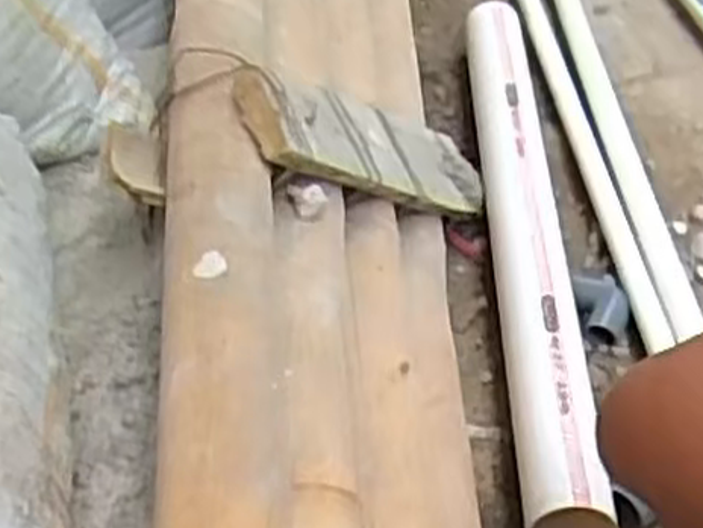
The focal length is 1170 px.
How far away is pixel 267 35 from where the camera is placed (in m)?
0.881

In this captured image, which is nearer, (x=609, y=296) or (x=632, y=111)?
(x=609, y=296)

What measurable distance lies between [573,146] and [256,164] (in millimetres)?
526

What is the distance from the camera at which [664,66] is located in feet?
3.974

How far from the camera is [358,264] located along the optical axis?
2.705ft

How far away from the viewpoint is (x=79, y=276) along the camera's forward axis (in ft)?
2.571

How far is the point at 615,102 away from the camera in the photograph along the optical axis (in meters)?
1.177

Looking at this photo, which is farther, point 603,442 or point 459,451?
point 459,451

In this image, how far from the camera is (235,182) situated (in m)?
0.694

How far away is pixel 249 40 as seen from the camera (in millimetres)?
840

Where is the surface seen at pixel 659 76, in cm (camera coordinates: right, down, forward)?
(31.6, -19.2, 120.0)

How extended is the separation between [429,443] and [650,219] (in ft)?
1.323

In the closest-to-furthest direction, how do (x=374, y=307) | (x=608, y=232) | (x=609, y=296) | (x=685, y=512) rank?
(x=685, y=512) → (x=374, y=307) → (x=609, y=296) → (x=608, y=232)

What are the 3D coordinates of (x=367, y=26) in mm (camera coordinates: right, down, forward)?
(16, -232, 1160)

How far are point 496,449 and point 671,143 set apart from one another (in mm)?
400

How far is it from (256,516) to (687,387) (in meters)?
0.211

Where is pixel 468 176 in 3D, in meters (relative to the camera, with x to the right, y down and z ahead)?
(0.107, -0.079, 1.068)

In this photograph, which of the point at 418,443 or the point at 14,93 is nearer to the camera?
the point at 418,443

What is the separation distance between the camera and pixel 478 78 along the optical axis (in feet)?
4.093

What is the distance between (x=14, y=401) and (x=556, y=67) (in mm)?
850

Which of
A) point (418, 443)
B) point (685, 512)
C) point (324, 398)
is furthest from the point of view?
point (418, 443)

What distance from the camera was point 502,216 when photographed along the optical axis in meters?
1.056

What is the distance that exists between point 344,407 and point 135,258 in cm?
20.1
